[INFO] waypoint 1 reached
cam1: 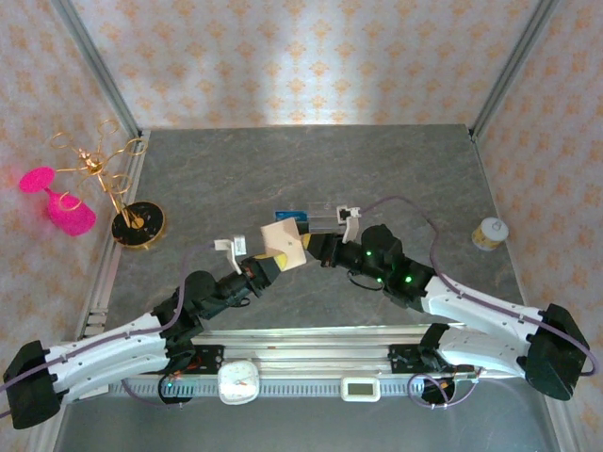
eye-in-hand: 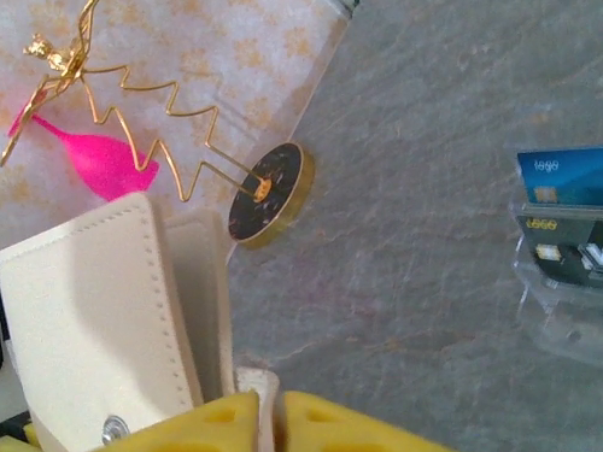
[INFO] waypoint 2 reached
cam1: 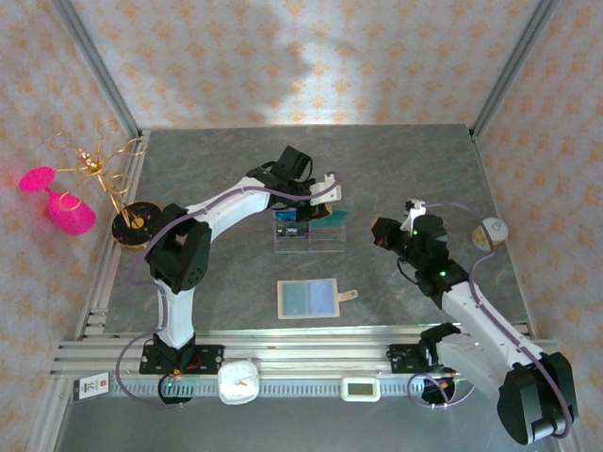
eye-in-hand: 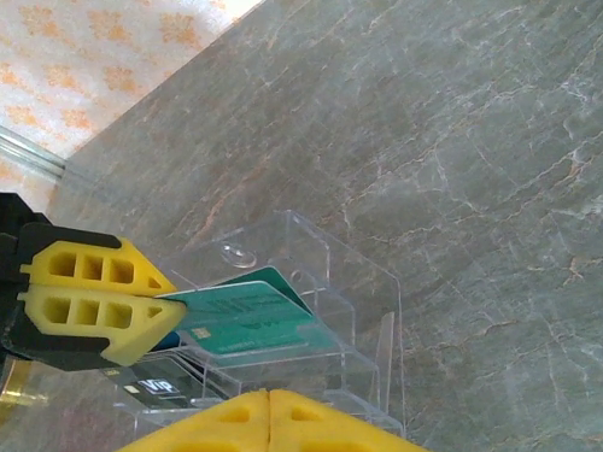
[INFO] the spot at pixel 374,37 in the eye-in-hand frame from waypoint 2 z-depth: 386 mm.
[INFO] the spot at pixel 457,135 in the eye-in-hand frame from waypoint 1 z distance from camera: 436 mm.
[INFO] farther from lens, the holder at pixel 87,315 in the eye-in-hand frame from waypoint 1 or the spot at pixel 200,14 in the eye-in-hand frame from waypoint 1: The spot at pixel 200,14 in the eye-in-hand frame from waypoint 1.
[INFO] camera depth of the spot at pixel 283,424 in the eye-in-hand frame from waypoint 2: 75 mm.
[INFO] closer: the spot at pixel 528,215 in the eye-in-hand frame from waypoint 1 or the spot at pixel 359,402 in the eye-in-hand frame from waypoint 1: The spot at pixel 528,215 in the eye-in-hand frame from waypoint 1.
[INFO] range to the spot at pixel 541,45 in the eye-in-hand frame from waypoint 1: 413 mm.
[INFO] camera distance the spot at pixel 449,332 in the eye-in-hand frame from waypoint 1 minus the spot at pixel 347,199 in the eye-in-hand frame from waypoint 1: -172 mm.
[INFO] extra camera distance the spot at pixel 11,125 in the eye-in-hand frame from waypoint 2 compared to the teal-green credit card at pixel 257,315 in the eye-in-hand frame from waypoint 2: 566 mm.
